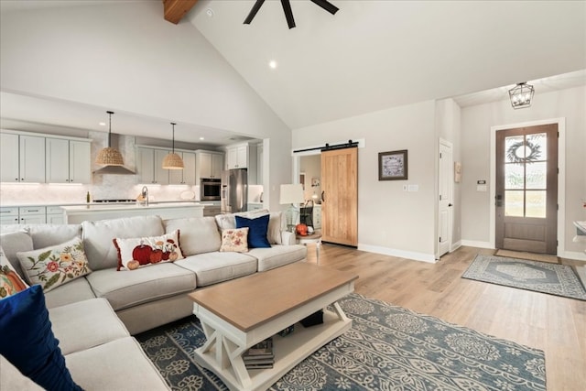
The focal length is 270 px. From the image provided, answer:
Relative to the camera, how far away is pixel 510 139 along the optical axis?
517cm

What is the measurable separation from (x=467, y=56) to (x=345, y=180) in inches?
108

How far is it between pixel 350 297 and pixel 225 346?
5.43 ft

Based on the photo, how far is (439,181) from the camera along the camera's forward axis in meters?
4.50

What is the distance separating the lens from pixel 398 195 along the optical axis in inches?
185

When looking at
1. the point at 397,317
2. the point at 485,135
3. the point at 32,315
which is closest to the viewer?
the point at 32,315

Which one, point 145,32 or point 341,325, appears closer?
point 341,325

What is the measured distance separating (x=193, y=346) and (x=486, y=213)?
5.82m

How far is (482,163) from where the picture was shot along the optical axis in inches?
215

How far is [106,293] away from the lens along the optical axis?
1.94 meters

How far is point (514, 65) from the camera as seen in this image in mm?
3387

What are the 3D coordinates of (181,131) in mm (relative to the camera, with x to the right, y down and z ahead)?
(-2535, -1461, 6109)

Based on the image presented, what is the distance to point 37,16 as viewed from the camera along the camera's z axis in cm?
310

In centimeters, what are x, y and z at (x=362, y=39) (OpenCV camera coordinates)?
(97, -218, 375)

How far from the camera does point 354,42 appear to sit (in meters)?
3.83

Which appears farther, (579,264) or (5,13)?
(579,264)

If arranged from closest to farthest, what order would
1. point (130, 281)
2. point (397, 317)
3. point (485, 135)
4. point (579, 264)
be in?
point (130, 281) → point (397, 317) → point (579, 264) → point (485, 135)

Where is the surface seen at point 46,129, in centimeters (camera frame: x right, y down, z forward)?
(-510, -136, 554)

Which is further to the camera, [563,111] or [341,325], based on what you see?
[563,111]

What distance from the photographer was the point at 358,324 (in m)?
2.37

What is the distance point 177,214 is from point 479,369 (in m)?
4.40

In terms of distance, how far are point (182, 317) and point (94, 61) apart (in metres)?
3.44

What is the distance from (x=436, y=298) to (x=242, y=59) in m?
4.72
